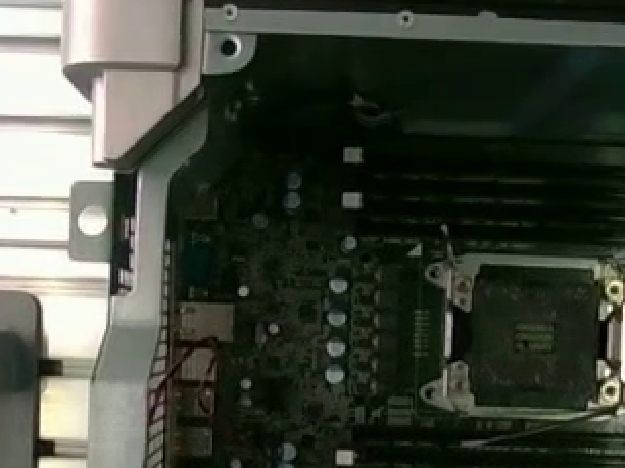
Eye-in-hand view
Looking at this photo, what's the depth of the surface at (52,131) (centimeters)? Leave out the unit. Answer: 40.7
Distance from camera to the surface at (523,123): does it exceed 10 centimeters? Answer: Yes.
Find the distance between the surface at (431,330) and the camera. In centimeters, please. Leave out the unit. Answer: 37.4
Depth estimate for the surface at (154,133), please. In centimeters, please. Leave out the unit. Answer: 24.1
Please tell me the depth of the surface at (472,156) as seen from the camera. In centimeters, please. Leave out the unit. Answer: 38.4
Give the depth of the surface at (282,403) relative to the camera. In centimeters, please. Leave out the unit. Answer: 36.9
camera to the surface at (286,101) distance pls
In centimeters, please. Leave out the unit. Answer: 33.4
